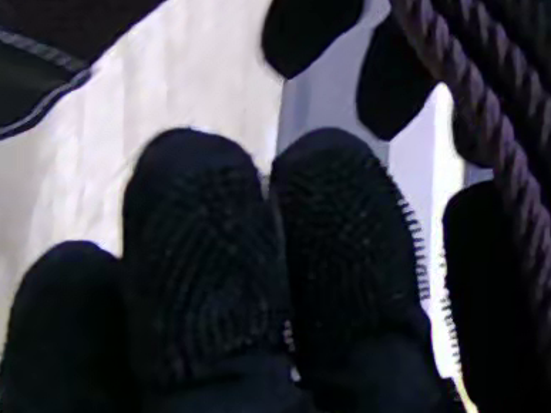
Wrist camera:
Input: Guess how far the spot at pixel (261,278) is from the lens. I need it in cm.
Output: 9.5 centimetres.
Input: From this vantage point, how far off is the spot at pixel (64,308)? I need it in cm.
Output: 10.4 centimetres.
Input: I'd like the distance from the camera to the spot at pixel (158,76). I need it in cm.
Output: 41.6 centimetres.
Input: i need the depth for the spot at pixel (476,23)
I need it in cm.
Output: 10.5 centimetres.
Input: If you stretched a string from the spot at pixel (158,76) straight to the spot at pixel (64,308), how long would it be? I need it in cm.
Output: 32.3 centimetres.
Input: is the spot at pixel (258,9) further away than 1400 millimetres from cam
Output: No.
